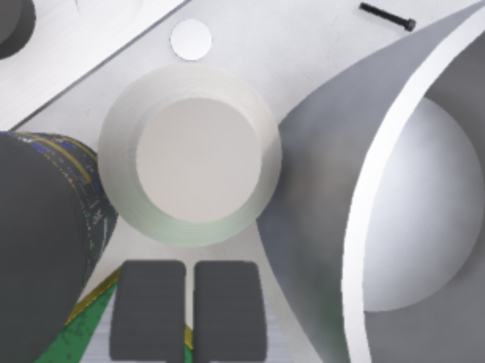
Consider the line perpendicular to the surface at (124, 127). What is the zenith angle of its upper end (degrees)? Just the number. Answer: 63
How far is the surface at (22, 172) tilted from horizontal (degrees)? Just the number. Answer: 61
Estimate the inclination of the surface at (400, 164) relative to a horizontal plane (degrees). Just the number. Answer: 0
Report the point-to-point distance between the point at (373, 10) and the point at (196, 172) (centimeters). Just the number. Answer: 19.4
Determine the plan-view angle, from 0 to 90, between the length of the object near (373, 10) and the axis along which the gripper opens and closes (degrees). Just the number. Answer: 20
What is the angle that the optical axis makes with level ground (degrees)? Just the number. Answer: 82
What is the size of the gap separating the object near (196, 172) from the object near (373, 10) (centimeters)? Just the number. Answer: 8.3
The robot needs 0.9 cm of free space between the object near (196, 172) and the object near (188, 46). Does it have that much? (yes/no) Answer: Yes
